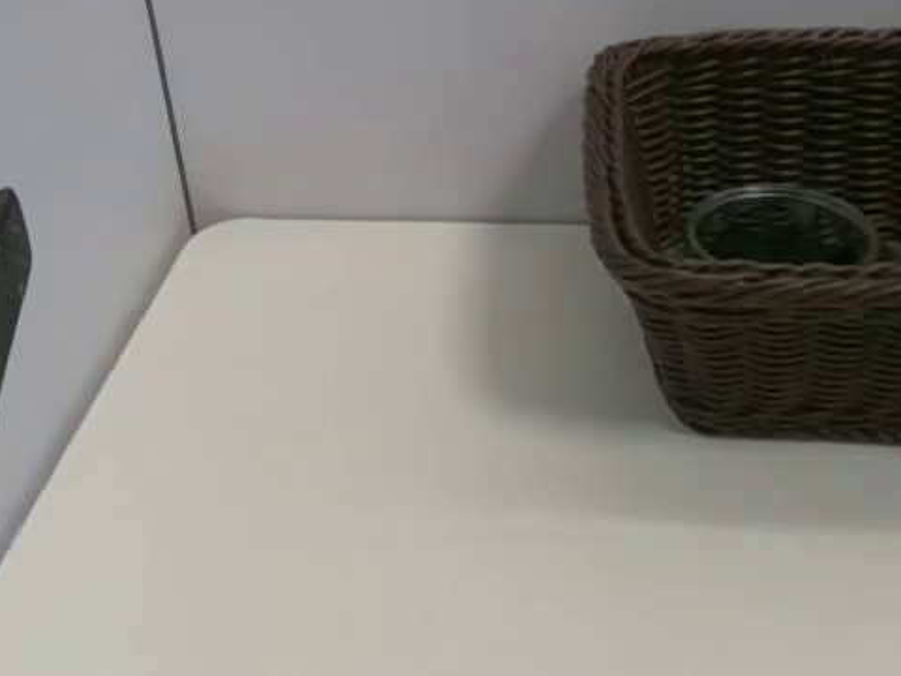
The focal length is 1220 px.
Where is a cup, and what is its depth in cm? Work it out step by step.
Position in the image: (778, 230)
Edge pixels: (686, 225), (871, 225)
Span in pixels = 871 - 686 = 185 px
True span: about 7.6 cm
Distance = focal length * true span / span in pixels = 1220 * 7.6 / 185 = 50.1 cm
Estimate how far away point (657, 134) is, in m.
0.564
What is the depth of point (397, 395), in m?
0.527
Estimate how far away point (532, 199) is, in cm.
63.5
